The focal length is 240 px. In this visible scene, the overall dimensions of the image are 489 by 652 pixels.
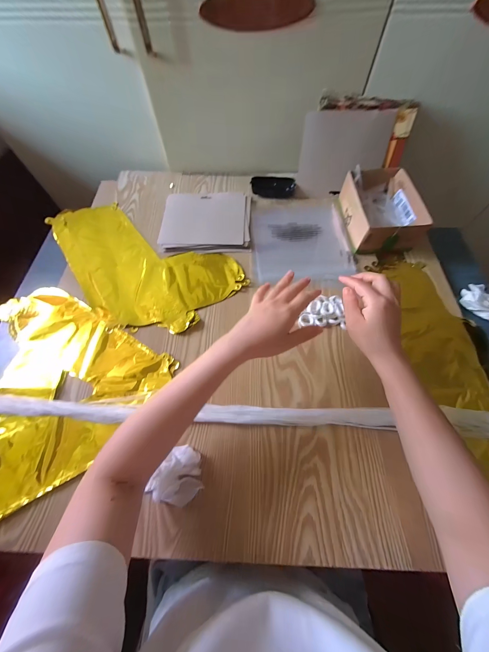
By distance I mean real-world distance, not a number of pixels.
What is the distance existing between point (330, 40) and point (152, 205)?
50.5 cm

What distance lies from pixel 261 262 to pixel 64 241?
1.472ft

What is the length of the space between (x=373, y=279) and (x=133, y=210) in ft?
1.912

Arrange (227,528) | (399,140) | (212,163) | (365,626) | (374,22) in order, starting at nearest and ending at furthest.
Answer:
1. (227,528)
2. (365,626)
3. (374,22)
4. (399,140)
5. (212,163)

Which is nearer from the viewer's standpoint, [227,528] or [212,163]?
[227,528]

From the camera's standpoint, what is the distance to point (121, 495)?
0.787 feet

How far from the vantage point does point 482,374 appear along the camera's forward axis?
0.408 m

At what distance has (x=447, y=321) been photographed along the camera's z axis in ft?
1.413

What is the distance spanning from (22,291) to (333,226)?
720mm

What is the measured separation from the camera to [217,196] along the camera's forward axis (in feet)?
1.983

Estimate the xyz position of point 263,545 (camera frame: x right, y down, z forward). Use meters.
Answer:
(0.024, 0.283, 0.305)

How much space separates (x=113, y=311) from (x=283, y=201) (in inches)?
18.93

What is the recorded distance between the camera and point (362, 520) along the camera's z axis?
0.318 metres

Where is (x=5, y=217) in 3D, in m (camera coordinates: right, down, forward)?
(-0.898, -0.406, 0.888)

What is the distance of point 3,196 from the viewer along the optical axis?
867mm

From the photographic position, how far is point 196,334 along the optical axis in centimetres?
44.5

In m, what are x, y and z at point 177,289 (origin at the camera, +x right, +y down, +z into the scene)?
(-0.139, -0.074, 0.489)

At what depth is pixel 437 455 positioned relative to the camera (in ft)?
0.889

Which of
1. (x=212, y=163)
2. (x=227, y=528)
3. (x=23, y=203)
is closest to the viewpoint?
(x=227, y=528)

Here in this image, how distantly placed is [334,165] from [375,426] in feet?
1.899

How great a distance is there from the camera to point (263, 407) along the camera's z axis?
0.380 meters

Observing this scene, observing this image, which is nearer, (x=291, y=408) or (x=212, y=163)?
(x=291, y=408)

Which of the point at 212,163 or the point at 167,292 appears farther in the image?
the point at 212,163
